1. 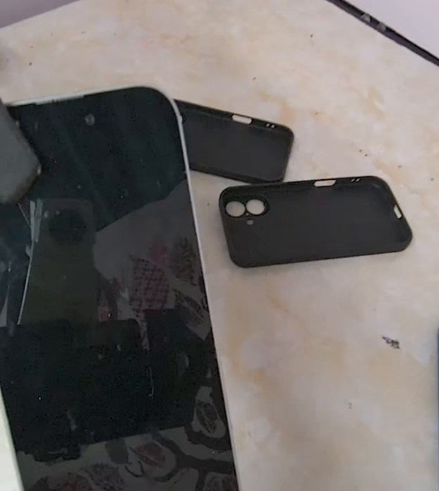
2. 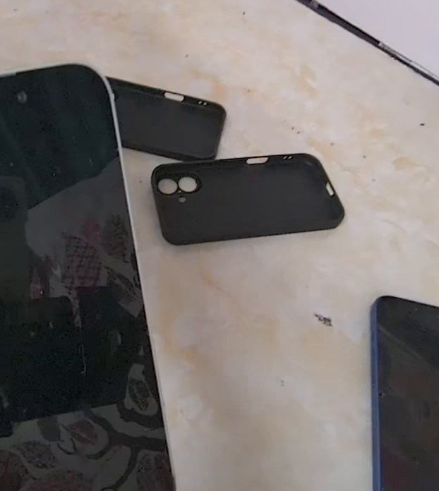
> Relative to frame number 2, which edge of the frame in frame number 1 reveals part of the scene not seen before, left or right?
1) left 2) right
1
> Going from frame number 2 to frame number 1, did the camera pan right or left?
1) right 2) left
2
